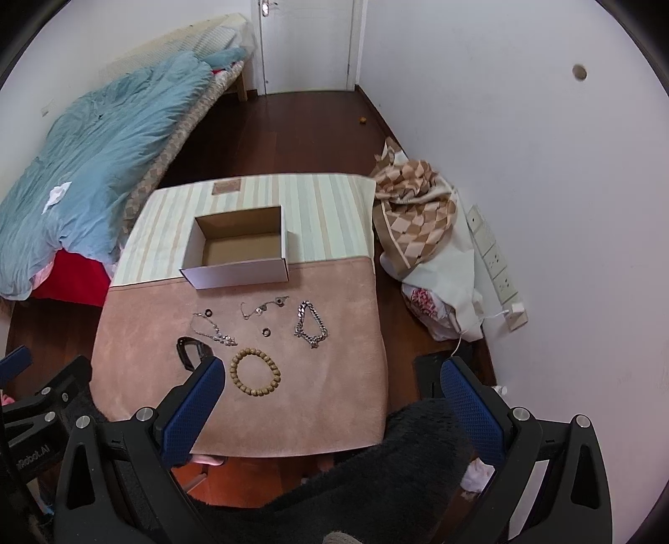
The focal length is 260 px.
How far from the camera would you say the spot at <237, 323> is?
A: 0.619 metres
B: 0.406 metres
B
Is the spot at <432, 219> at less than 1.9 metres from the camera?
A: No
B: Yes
B
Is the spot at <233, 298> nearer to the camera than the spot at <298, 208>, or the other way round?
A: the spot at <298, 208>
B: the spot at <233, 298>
B
